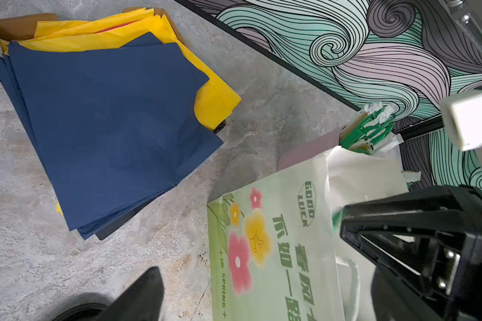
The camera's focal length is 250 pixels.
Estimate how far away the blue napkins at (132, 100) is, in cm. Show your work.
True size: about 22.1 cm
Edge pixels: (34, 147), (198, 70)
Apparent size = sqrt((198 - 34)^2 + (147 - 70)^2) = 181 px
Distance = focal length * true size / apparent size = 250 * 22.1 / 181 = 30.5 cm
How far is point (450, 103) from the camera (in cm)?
15.5
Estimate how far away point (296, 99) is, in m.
0.621
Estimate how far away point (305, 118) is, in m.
0.619
